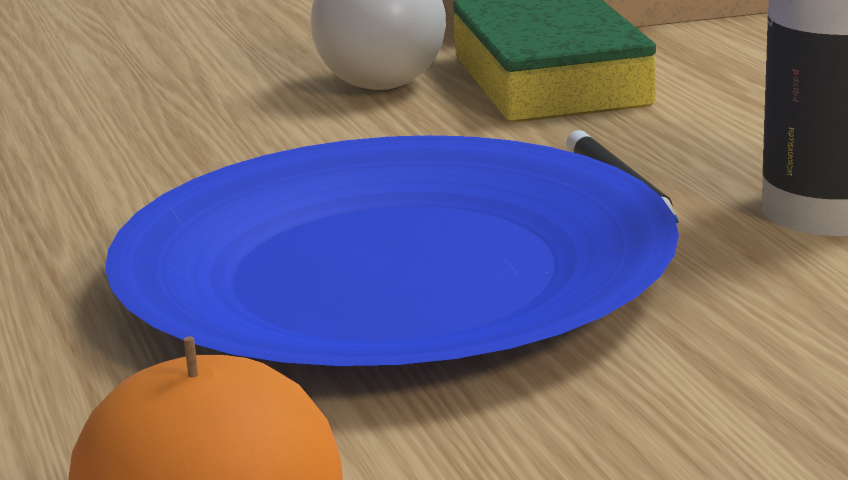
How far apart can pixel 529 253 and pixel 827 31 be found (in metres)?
0.136

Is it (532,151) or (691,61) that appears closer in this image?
(532,151)

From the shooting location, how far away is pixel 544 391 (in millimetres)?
526

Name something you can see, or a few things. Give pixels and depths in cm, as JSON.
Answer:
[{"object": "sponge", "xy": [554, 57], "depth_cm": 75.3}]

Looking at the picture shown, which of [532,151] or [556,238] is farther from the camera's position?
[532,151]

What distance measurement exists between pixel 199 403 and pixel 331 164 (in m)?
0.294

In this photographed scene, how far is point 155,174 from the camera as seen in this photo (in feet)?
2.378

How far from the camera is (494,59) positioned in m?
0.775

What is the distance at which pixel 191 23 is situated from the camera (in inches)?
37.34

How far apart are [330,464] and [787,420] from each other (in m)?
0.162

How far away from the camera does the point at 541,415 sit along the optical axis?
512mm

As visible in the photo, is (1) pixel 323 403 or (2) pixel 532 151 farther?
(2) pixel 532 151

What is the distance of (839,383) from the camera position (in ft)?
1.710

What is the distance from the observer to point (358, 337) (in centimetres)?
55.9

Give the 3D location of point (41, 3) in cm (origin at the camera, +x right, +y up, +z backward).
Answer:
(-23.5, 14.5, -100.8)

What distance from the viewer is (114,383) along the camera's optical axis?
1.792ft

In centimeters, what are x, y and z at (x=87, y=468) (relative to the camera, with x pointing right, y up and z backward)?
(-8.2, -5.6, -40.1)

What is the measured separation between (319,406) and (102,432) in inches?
5.13
